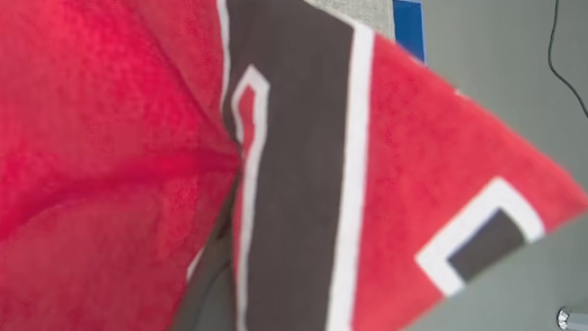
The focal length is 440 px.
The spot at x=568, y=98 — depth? It's about 93.7 cm away.
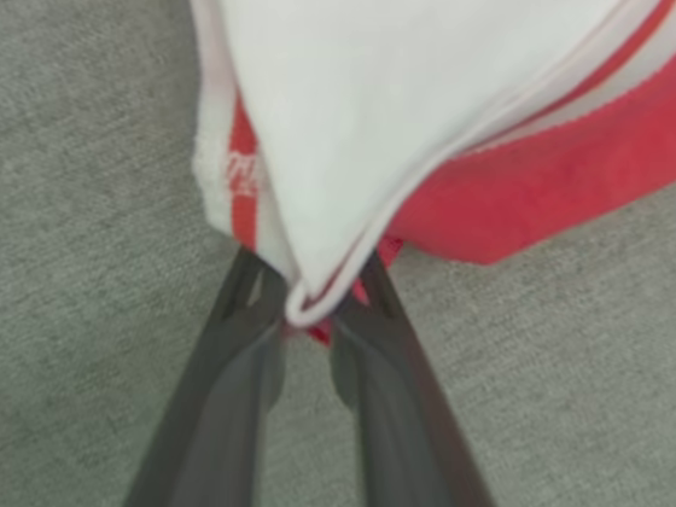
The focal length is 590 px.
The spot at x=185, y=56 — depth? It's about 10.1 cm away.
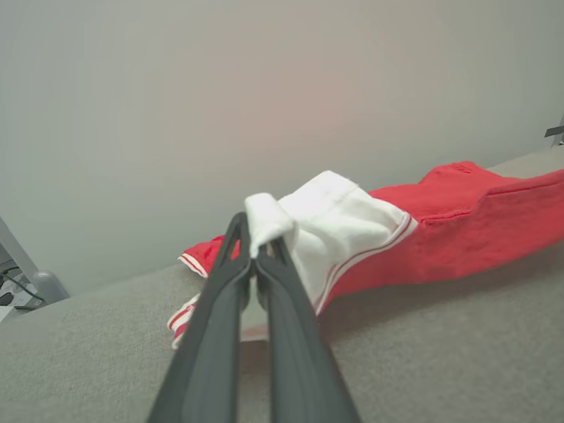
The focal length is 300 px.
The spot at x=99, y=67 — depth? It's about 31.7 cm away.
